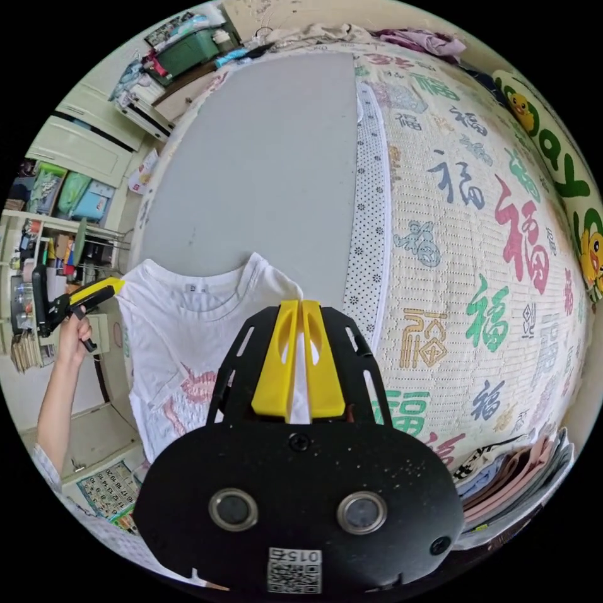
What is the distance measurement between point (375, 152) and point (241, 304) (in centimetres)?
38.9

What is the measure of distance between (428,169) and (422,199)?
8.2cm

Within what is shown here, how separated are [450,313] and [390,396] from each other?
176 mm

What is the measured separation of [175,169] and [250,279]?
47.8cm

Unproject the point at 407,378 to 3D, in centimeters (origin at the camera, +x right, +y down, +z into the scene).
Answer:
(18.2, 12.9, 25.5)

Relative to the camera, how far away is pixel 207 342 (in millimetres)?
317

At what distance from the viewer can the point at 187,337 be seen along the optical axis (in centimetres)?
32.9

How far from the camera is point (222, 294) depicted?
0.309 meters

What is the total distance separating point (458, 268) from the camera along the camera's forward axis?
23.3cm

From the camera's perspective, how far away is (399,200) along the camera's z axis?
0.848 ft

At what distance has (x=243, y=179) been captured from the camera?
1.029 ft

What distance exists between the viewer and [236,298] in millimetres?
303

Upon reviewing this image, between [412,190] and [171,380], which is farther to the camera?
[171,380]

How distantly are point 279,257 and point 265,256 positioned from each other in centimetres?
2.5

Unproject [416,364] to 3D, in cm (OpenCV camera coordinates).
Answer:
(19.5, 10.5, 25.1)

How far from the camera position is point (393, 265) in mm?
264

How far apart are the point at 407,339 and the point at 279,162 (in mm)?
409

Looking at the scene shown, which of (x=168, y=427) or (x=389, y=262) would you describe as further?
(x=168, y=427)

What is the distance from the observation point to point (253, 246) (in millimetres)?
302

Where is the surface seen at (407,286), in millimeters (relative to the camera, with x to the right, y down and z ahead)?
(172, -25, 258)
